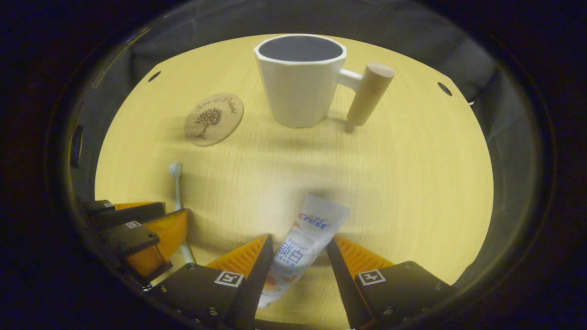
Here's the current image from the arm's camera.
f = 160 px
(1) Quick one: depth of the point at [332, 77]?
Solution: 10.8 centimetres.
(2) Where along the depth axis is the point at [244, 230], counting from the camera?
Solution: 15.3 centimetres.
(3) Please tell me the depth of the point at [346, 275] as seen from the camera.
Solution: 7.0 centimetres.
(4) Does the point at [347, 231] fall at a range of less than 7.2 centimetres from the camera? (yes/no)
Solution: No.
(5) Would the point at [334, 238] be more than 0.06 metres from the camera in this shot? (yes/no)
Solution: Yes.
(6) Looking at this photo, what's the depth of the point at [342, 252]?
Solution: 10.1 centimetres.
